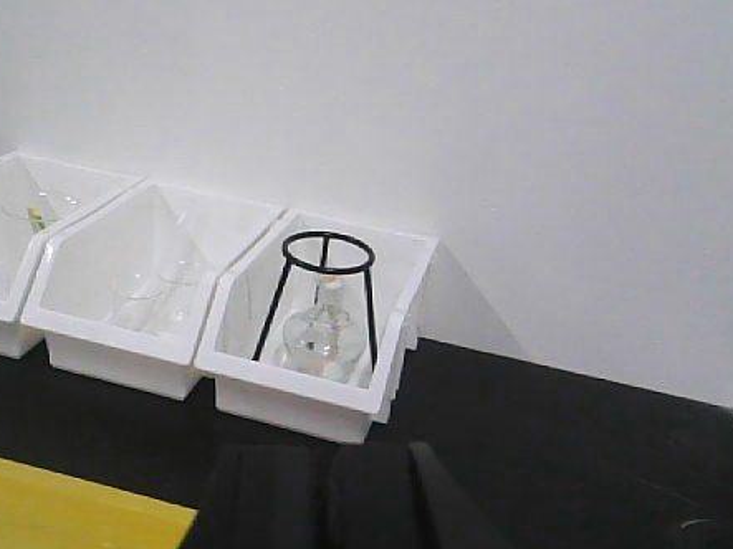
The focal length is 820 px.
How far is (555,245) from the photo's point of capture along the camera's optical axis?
780mm

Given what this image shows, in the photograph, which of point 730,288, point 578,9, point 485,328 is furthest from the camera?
point 485,328

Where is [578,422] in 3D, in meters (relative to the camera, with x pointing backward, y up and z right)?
(-0.743, -0.133, 0.188)

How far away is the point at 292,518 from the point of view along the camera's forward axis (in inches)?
3.73

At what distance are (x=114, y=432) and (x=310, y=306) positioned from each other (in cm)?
19.5

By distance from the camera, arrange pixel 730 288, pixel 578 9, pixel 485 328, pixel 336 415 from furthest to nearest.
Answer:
pixel 485 328 → pixel 730 288 → pixel 578 9 → pixel 336 415

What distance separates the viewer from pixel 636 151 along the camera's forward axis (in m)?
0.73

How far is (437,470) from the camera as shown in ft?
0.36

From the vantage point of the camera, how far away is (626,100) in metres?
0.72

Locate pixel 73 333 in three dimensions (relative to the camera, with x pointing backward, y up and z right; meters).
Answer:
(-0.659, -0.048, -0.240)

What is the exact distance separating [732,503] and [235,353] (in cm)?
41.6

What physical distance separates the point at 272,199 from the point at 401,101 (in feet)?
0.55

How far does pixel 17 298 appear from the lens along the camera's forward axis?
2.207 ft

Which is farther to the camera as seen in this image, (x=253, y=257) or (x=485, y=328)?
(x=485, y=328)

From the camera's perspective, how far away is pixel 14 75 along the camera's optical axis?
2.753 feet

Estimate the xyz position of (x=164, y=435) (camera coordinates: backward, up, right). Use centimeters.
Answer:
(-64.5, -12.9, -16.1)

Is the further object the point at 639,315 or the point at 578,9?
the point at 639,315

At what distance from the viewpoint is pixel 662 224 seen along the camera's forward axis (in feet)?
2.46

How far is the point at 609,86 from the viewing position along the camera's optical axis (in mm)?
715

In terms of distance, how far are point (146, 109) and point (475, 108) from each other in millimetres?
329

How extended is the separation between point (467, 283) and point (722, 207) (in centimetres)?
23.3

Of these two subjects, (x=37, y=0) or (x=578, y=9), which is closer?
(x=578, y=9)

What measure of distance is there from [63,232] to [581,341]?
1.626ft
